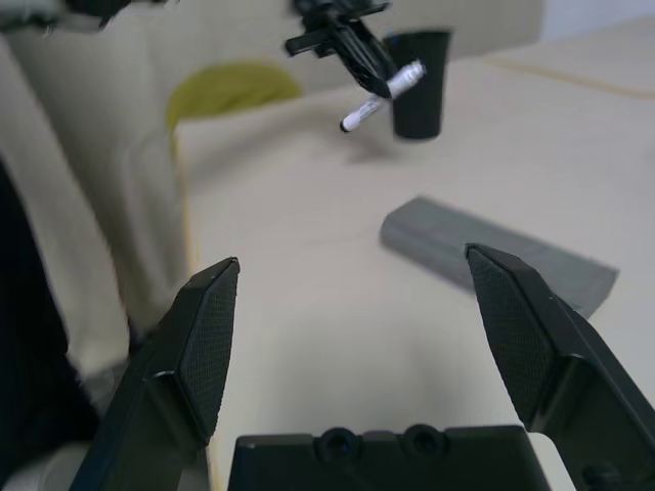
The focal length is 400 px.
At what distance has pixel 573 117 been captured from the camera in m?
0.503

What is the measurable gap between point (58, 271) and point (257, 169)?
870 mm

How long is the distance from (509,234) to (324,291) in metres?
0.142

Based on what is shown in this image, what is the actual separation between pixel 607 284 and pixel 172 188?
1.063 metres

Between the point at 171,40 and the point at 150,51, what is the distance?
5.5cm

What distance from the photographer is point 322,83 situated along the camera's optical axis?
1.118 metres

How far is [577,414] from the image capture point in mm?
81

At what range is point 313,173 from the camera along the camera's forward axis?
48.4 cm

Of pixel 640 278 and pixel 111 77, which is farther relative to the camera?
pixel 111 77

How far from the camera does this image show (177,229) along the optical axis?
117.2cm

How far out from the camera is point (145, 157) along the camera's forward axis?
1.051 meters

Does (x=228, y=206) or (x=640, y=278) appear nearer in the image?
(x=640, y=278)

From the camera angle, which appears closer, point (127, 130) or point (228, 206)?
point (228, 206)

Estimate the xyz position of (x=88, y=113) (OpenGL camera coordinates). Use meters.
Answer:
(-0.569, 0.322, -0.967)

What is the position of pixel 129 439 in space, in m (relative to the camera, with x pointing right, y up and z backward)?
(-0.034, -0.034, -0.070)

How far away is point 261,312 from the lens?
0.308m

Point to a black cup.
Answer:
[422,85]

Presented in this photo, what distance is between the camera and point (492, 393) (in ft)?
0.739
